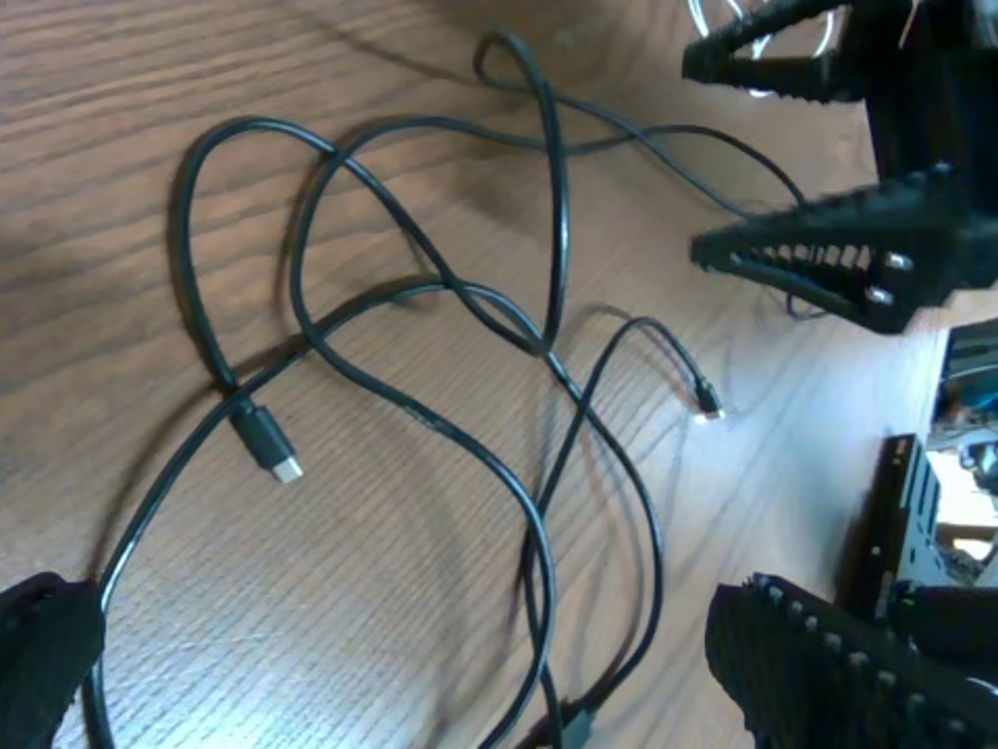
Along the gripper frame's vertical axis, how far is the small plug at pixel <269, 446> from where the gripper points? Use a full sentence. The gripper's vertical error to the small plug at pixel <269, 446>, expressed in its own frame, is 4.9 centimetres down.
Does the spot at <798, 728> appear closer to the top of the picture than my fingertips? No.
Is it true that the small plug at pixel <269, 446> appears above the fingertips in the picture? Yes.
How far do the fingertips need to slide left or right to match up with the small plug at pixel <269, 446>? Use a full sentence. The side offset from the fingertips to the small plug at pixel <269, 446> works out to 4.7 centimetres left.
